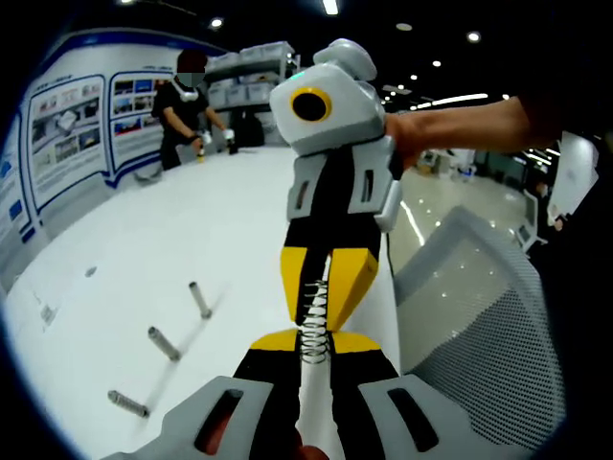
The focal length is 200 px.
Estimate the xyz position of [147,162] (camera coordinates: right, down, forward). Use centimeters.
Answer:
(-188.7, -84.0, 168.4)

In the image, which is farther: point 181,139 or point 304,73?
point 181,139

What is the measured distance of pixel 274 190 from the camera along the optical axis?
64.1 cm

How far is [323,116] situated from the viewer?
0.116m

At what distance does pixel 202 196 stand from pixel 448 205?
346.4 centimetres

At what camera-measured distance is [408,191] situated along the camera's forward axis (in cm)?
317.0

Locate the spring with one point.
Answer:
(313, 321)

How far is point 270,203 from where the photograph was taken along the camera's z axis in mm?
546

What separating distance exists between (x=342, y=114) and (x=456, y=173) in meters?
6.247

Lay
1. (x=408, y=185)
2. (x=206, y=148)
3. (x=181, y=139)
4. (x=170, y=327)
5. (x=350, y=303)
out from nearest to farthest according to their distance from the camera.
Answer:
(x=350, y=303) < (x=170, y=327) < (x=181, y=139) < (x=206, y=148) < (x=408, y=185)

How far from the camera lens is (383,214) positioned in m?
0.108

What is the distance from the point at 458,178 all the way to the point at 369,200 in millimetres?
6144

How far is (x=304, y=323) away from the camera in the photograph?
4.49 inches

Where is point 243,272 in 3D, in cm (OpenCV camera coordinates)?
(-10.6, 6.0, 31.0)

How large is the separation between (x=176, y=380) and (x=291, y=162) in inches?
41.63

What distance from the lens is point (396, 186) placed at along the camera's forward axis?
113 millimetres

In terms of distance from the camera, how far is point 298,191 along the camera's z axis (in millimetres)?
150

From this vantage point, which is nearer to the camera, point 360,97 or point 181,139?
point 360,97
